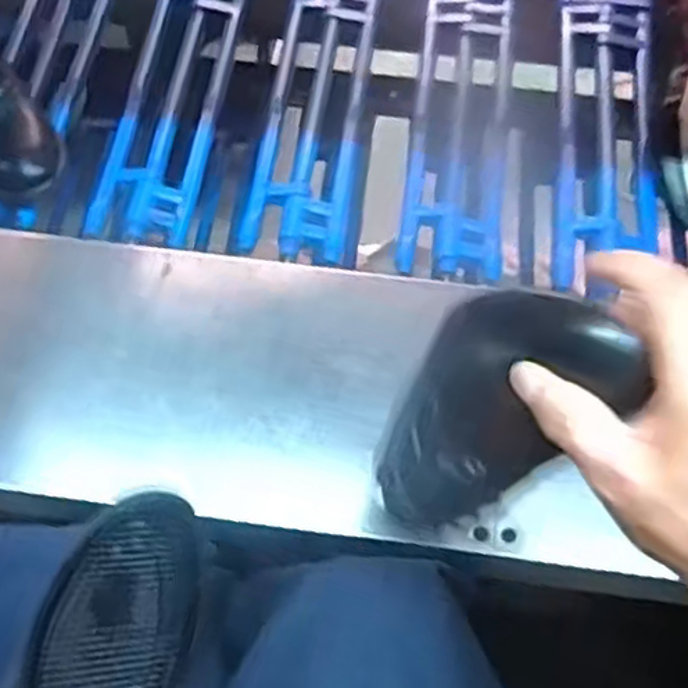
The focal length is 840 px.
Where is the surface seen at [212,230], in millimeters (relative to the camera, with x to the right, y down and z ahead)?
(-167, -136, 1068)

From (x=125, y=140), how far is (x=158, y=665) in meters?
0.555

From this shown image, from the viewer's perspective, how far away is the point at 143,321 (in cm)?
69.1

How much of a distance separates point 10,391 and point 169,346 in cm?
12.9

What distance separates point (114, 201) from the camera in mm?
829

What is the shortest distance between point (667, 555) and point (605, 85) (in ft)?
2.382

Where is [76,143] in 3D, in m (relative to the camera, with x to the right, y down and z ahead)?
(-0.359, -0.262, 1.139)

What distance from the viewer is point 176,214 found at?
0.801 meters

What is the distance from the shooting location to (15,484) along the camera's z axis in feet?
1.976

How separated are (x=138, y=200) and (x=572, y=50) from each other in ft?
1.626

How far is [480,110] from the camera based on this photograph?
0.925m

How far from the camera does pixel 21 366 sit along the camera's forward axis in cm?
65.6

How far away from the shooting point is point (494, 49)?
953 millimetres

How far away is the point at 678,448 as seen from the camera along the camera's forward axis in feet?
1.003

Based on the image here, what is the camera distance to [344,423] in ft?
2.103

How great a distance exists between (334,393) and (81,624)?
0.888 ft

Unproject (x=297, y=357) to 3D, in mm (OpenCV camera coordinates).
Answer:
(-39, 14, 679)

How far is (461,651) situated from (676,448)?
0.880ft
